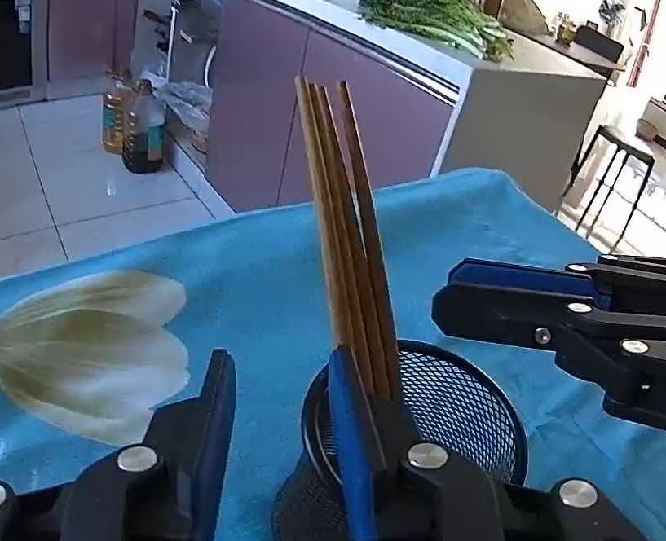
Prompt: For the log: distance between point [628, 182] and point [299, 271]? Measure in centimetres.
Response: About 341.8 cm apart.

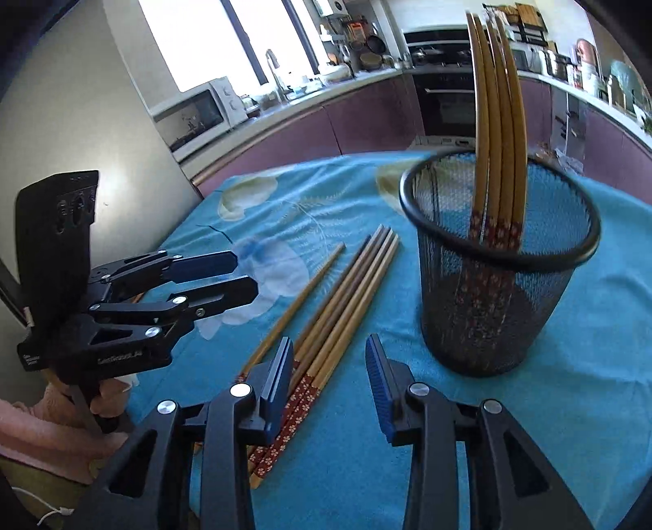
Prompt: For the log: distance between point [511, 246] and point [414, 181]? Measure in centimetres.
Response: About 5.7 cm apart.

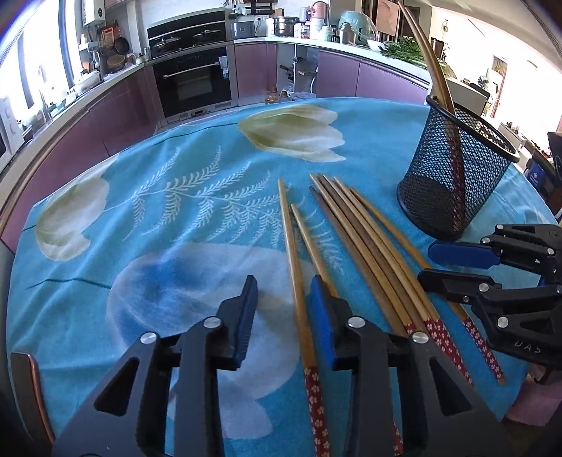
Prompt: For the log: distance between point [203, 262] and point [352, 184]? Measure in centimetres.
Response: About 14.0 cm apart.

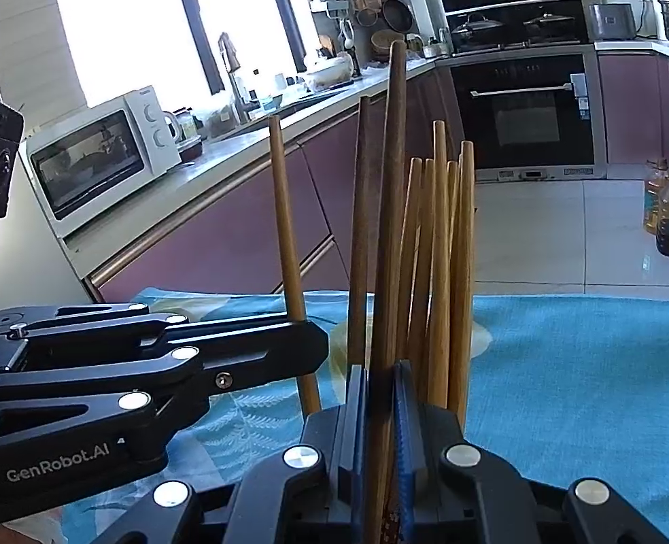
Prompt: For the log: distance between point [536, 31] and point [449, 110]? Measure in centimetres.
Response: About 69.8 cm apart.

